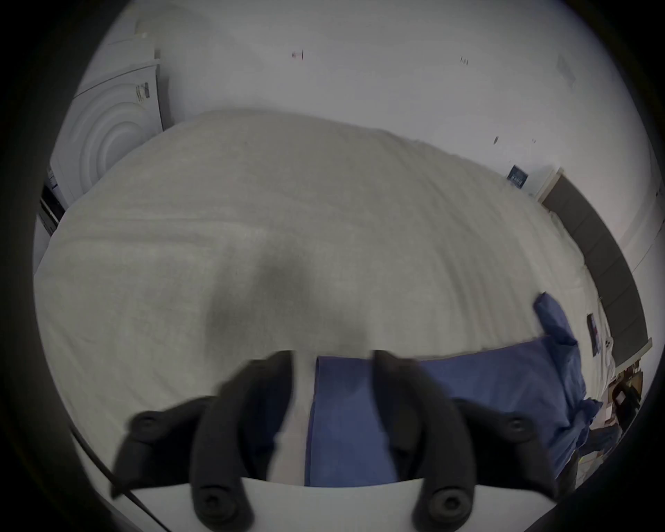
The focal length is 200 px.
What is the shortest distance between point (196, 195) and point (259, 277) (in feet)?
0.563

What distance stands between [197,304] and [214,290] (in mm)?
21

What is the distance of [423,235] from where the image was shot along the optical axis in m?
0.250

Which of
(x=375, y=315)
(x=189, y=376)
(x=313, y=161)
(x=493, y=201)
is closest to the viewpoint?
(x=189, y=376)

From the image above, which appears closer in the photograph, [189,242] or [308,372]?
[308,372]

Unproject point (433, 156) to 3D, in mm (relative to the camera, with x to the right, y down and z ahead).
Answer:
(338, -373, 539)

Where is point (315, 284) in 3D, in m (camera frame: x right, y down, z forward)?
(-0.016, 0.016, 0.178)

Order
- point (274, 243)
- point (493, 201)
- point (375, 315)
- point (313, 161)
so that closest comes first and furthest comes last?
point (375, 315) → point (274, 243) → point (313, 161) → point (493, 201)

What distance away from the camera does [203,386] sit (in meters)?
0.109

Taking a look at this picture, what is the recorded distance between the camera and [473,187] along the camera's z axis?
44.2 cm

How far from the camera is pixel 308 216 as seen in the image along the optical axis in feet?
0.750

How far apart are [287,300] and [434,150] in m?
0.768

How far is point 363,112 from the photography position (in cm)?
64.2

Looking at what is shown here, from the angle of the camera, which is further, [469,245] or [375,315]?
[469,245]

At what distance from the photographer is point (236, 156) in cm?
30.1

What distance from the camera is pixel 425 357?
153 mm

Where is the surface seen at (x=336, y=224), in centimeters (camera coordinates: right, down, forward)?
(0.4, -4.9, 22.8)

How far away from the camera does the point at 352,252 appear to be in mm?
208

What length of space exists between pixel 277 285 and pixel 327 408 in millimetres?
110

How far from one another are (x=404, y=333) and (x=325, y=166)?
29.3 cm

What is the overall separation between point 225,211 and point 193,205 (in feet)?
0.182

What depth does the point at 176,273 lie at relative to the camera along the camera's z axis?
0.154 meters

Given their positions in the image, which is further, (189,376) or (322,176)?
(322,176)
